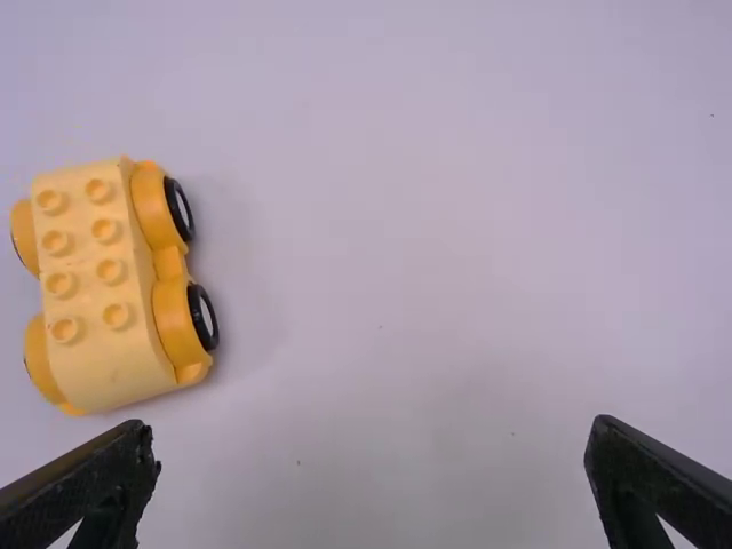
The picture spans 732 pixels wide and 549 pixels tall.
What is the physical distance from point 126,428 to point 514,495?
0.484 ft

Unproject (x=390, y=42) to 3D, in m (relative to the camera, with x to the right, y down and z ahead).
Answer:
(0.012, -0.126, 0.237)

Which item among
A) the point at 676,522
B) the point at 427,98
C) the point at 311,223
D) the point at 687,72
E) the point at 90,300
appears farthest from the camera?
the point at 687,72

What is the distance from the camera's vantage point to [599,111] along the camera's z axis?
0.771ft

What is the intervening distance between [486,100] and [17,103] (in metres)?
0.228

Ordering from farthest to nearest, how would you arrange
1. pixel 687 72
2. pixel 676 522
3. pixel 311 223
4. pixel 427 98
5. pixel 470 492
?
1. pixel 687 72
2. pixel 427 98
3. pixel 311 223
4. pixel 470 492
5. pixel 676 522

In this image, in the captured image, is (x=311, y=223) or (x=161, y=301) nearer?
(x=161, y=301)

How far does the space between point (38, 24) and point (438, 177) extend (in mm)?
215

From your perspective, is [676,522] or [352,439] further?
[352,439]

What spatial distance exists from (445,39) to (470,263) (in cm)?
12.9

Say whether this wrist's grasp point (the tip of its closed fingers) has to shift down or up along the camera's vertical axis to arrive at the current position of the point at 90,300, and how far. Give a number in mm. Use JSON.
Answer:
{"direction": "up", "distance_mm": 28}

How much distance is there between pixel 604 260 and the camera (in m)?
0.209

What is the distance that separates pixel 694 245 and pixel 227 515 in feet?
0.788

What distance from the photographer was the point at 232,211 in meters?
0.202

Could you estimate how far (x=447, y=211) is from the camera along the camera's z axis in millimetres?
210

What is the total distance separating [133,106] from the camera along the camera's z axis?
0.213m

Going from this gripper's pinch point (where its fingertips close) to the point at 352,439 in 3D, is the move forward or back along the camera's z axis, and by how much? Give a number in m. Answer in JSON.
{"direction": "forward", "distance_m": 0.082}

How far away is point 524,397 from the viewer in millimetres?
186

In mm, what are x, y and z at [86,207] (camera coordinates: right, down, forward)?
(-98, -25, 156)

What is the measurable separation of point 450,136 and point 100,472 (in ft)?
0.654

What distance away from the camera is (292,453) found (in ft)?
0.568

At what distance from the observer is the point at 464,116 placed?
0.227 meters

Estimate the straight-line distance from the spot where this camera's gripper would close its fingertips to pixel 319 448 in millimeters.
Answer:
88

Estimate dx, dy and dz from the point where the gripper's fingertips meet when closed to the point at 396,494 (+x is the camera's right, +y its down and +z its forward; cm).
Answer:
(1.0, 4.8, 7.7)

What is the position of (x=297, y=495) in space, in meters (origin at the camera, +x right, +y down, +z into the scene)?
(-0.026, 0.082, 0.169)

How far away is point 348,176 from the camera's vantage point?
0.211 metres

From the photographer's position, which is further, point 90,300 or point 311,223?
point 311,223
